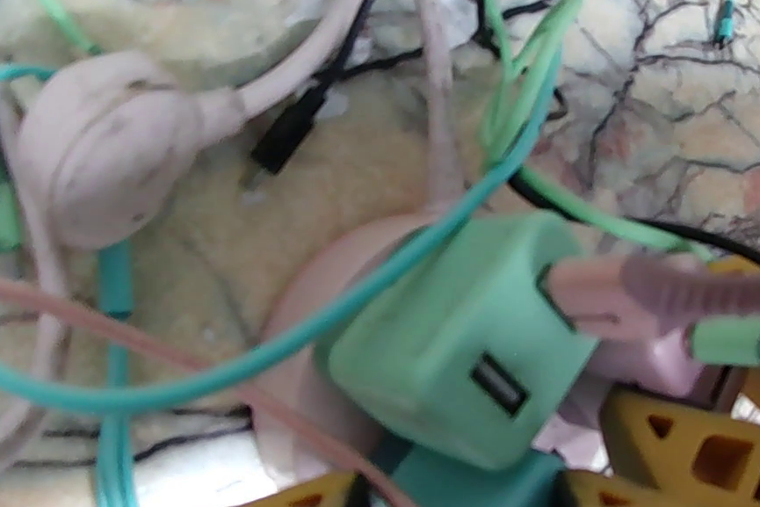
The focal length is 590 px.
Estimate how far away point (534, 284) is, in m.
0.092
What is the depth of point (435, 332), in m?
0.084
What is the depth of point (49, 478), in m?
0.100
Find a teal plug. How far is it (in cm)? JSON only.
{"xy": [463, 358], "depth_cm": 8.3}
